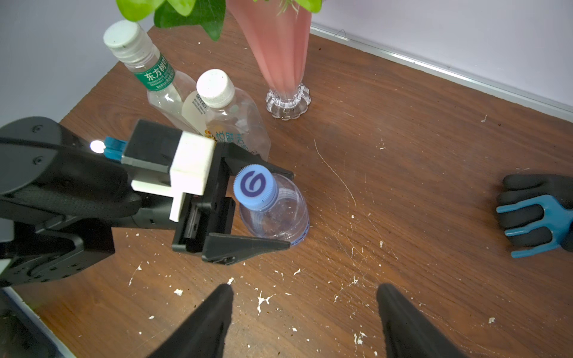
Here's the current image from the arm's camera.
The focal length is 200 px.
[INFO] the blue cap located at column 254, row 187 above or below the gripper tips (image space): Above
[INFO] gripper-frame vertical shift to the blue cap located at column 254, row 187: 0.7 cm up
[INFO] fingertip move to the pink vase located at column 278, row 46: 2.6 cm left, 11.7 cm up, 24.3 cm forward
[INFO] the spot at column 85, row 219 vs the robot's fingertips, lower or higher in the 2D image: Higher
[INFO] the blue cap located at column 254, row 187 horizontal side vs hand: Left
